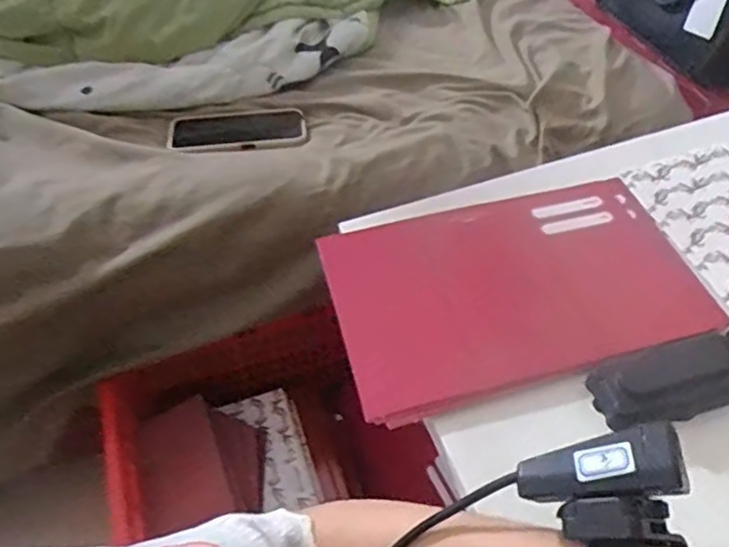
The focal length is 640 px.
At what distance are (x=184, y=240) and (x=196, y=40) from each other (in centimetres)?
34.1

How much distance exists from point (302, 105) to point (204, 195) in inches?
8.52

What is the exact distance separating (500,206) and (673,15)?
1.962 ft

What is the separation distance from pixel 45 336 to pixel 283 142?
1.140 ft

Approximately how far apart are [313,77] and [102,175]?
31.7 centimetres

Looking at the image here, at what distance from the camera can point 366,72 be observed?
0.902 metres

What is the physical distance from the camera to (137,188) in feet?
2.391

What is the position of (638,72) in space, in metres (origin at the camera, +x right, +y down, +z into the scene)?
(0.375, -0.275, 0.856)

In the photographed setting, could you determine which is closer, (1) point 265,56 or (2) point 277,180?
(2) point 277,180

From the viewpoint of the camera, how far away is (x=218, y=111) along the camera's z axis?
0.861 m

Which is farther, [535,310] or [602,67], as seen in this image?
[602,67]

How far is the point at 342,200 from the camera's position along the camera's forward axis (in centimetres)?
74.9

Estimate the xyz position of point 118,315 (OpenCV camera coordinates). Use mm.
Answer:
(-270, 47, 731)

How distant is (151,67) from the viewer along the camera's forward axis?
870 millimetres

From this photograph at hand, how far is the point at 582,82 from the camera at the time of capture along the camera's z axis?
2.765ft

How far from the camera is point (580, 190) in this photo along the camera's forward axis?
22.36 inches

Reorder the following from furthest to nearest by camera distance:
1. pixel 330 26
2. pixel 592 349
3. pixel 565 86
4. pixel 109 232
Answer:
1. pixel 330 26
2. pixel 565 86
3. pixel 109 232
4. pixel 592 349

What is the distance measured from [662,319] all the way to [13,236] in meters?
0.615

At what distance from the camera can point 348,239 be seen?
54.0cm

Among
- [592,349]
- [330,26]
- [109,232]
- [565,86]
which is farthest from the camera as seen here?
[330,26]

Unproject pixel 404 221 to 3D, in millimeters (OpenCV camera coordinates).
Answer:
(35, -45, 557)

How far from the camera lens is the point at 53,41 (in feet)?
2.839

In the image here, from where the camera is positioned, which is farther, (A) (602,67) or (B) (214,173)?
(A) (602,67)
